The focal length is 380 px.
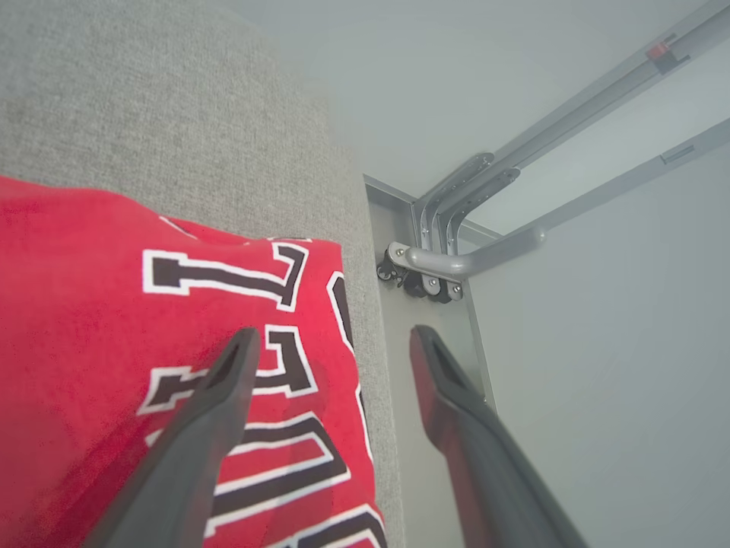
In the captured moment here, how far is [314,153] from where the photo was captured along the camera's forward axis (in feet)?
0.732

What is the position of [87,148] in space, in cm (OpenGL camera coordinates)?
(-10.5, 4.8, -13.0)

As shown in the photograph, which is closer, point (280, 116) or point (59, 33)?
point (59, 33)

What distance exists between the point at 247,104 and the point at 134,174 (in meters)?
0.084

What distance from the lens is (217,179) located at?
165mm

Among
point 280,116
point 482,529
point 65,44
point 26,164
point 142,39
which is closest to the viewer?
point 482,529

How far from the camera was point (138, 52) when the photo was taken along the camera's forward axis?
0.531 feet

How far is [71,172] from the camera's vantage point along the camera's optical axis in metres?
0.123

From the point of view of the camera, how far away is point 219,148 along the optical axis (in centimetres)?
17.3

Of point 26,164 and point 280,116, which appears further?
point 280,116

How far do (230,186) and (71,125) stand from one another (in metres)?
0.065

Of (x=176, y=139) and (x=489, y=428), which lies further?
(x=176, y=139)

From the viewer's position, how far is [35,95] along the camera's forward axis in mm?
124

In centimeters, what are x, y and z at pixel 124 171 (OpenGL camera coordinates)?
(-9.4, 4.0, -13.7)

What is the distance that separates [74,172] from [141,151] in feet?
0.092

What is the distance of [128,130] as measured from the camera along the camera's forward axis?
0.474 feet

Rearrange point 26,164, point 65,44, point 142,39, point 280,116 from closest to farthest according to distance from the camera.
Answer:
point 26,164, point 65,44, point 142,39, point 280,116

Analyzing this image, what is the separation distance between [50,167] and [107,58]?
65mm

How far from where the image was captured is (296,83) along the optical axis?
0.780 ft

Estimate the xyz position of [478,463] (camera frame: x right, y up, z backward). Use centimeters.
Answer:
(1.9, -3.2, -6.6)

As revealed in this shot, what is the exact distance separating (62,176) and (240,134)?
3.40 inches

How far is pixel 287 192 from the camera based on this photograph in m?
0.194

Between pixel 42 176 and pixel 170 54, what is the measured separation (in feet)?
0.318
